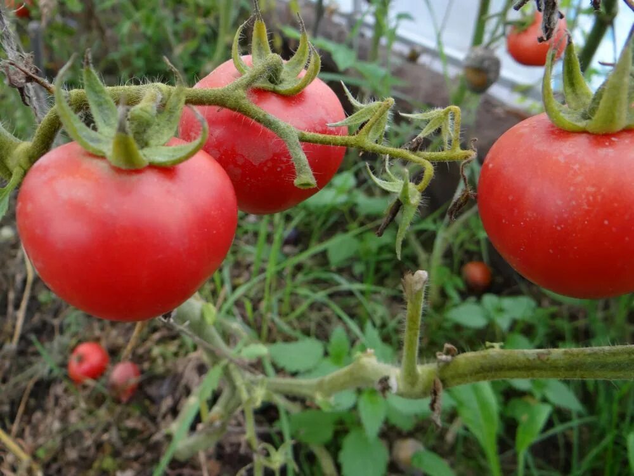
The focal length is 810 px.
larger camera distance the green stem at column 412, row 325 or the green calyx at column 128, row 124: The green stem.
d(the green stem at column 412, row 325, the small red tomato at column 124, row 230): 114 mm.
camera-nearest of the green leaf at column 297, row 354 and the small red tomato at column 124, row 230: The small red tomato.
